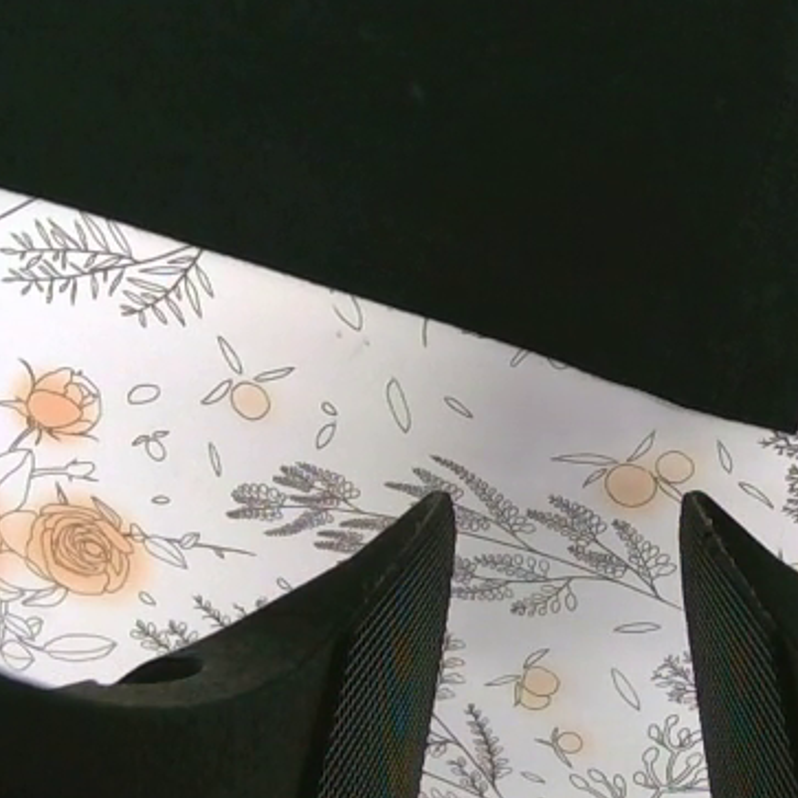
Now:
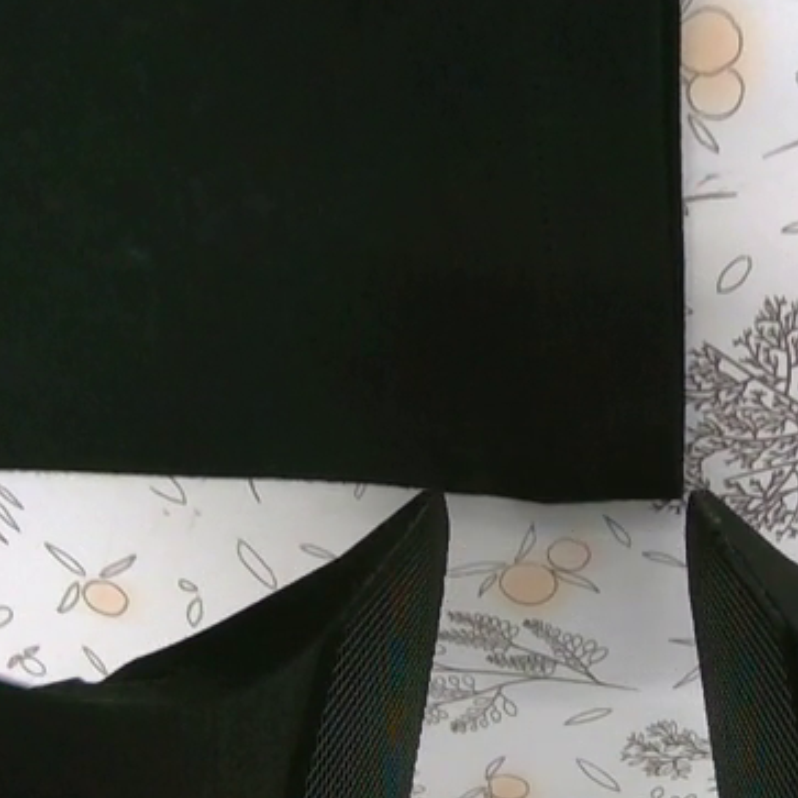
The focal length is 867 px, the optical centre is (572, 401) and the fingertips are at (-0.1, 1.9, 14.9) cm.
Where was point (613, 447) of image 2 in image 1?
[750, 376]
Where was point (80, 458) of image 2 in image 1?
[289, 261]
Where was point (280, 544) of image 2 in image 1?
[427, 391]
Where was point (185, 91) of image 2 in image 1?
out of view
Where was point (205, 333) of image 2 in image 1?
[445, 178]
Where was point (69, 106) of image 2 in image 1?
out of view
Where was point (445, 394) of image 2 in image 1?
[630, 289]
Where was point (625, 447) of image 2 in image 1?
[762, 379]
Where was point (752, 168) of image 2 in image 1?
out of view
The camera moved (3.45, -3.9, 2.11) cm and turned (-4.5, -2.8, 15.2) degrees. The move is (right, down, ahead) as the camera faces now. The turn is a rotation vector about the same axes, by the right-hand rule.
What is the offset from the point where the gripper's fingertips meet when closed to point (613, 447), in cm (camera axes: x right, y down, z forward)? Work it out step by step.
Same point in image 1: (750, 376)
Lens distortion: small
Without the rotation = (750, 376) rotated by (4.5, 2.8, -15.2) degrees = (774, 255)
Disparity in y = 255 − 447 = -192 px
Pixels from centre = 255 − 401 = -146 px
Depth = (focal length × move down − pixels from centre × move ahead) ÷ disparity = (867 × (-3.9) − (-146) × 2.11) ÷ (-192) = (-3381.3 − (-308.06)) ÷ (-192) = -3073.24 ÷ (-192) = 16.0 cm
Right of the camera = (x − centre x) × depth ÷ focal length = (613 − 572) × 16.0 ÷ 867 = 0.8 cm
Down from the camera = (y − centre y) × depth ÷ focal length = (447 − 401) × 16.0 ÷ 867 = 0.8 cm
Offset = (right, down, depth) − fingertips = (0.8, 0.8, 16.0) − (-0.1, 1.9, 14.9) = (0.9, -1.1, 1.1) cm
Would closing now pinch that exact spot? no
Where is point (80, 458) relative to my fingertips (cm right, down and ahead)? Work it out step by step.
Same point in image 1: (289, 261)
Lens distortion: small
Without the rotation = (289, 261) rotated by (4.5, 2.8, -15.2) degrees = (296, 268)
Disparity in x = 296 − 80 = 216 px
Pixels from centre = 296 − 572 = -276 px
Depth = (focal length × move right − pixels from centre × move ahead) ÷ disparity = (867 × 3.45 − (-276) × 2.11) ÷ 216 = (2991.15 − (-582.36)) ÷ 216 = 3573.51 ÷ 216 = 16.5 cm
Right of the camera = (x − centre x) × depth ÷ focal length = (80 − 572) × 16.5 ÷ 867 = -9.4 cm
Down from the camera = (y − centre y) × depth ÷ focal length = (458 − 401) × 16.5 ÷ 867 = 1.1 cm
Offset = (right, down, depth) − fingertips = (-9.4, 1.1, 16.5) − (-0.1, 1.9, 14.9) = (-9.3, -0.8, 1.6) cm
Would closing now pinch that exact spot? no
